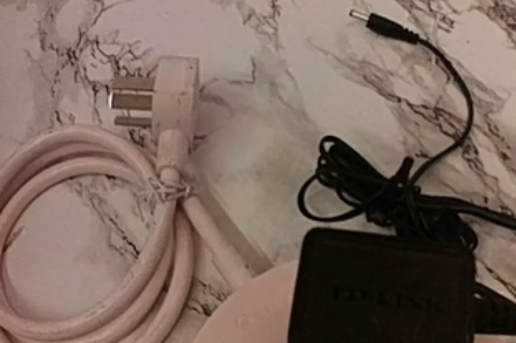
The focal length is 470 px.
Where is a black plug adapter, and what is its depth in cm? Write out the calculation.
Pixel: (383, 316)
Edges: (293, 300), (475, 321)
Size in the image = sqrt((475 - 293)**2 + (321 - 300)**2) = 183 px
Physical size ~ 3.5 cm
Depth = focal length * physical size / size in the image = 470 * 3.5 / 183 = 9.0 cm
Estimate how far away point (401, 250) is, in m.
0.090
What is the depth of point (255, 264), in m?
0.170
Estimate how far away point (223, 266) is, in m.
0.162
